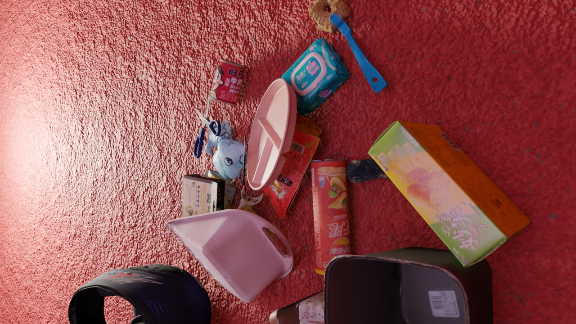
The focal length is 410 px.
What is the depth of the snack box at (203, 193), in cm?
97.6
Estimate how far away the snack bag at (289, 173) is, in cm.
86.5
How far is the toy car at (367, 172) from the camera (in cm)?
75.3
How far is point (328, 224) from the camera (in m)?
0.75
